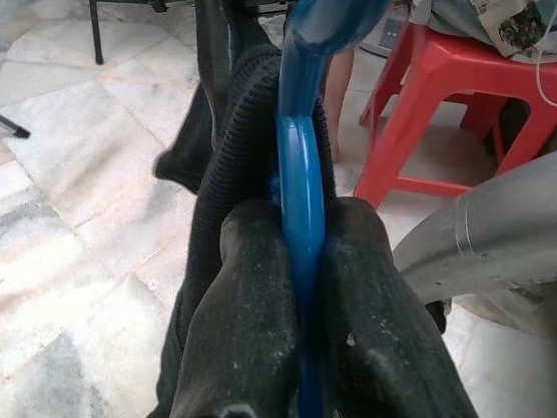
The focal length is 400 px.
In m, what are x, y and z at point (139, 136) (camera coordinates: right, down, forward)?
(-0.370, -0.192, 1.053)

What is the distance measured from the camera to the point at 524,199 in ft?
1.075

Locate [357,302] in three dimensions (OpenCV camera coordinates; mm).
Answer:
(12, 14, 62)

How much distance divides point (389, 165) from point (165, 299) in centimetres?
54.5

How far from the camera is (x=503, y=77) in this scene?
2.219ft

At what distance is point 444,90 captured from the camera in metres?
0.702

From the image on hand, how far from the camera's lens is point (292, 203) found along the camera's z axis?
0.078 meters

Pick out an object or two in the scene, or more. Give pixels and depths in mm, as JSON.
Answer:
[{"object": "red plastic stool", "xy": [422, 78], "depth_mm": 696}]

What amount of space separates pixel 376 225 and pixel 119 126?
3.631ft

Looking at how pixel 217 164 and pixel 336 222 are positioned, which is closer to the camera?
pixel 336 222

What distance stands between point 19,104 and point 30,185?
29.9cm

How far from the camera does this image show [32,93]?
43.80 inches

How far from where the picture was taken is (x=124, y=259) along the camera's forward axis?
87.4cm

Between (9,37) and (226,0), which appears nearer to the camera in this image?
(226,0)

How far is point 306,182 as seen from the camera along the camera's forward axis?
0.256 feet

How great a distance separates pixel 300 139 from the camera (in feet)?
0.260

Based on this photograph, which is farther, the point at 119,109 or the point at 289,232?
the point at 119,109

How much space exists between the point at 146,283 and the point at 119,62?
730mm
